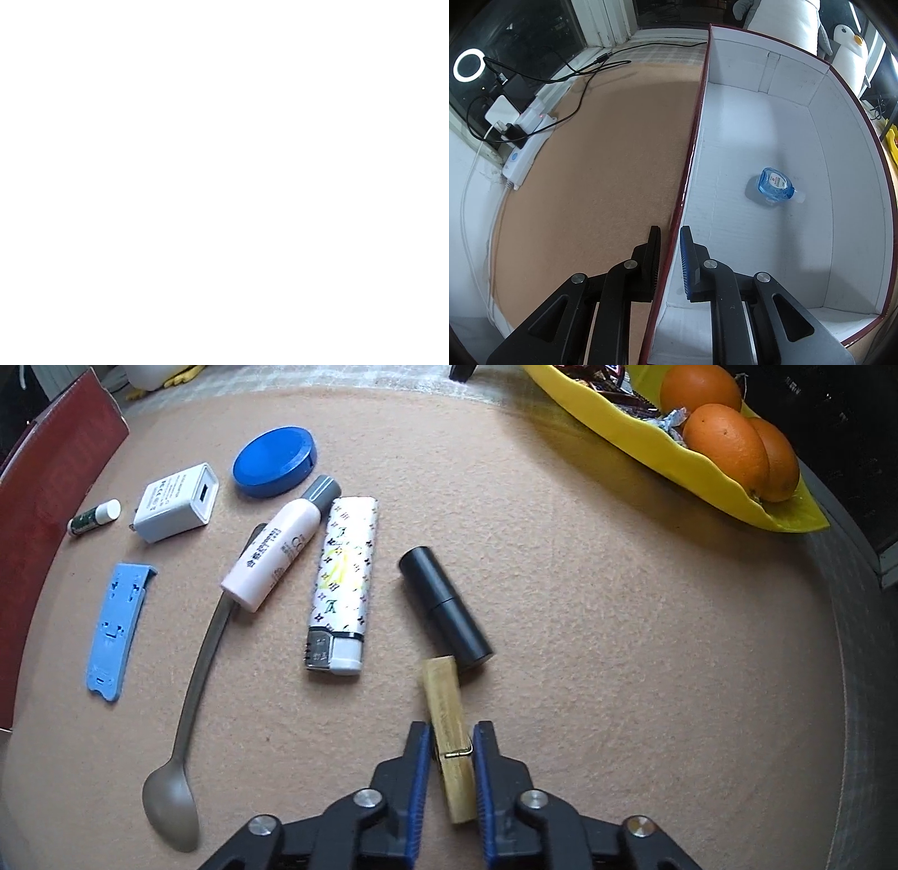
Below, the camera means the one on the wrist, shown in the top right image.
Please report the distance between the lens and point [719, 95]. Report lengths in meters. 0.222 meters
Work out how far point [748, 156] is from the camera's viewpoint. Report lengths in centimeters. 18.1 centimeters
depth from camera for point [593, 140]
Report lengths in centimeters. 21.2 centimeters
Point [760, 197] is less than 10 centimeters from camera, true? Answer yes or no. no
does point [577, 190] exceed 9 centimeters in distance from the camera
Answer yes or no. yes
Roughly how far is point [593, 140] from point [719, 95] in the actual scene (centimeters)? 19.1 centimeters
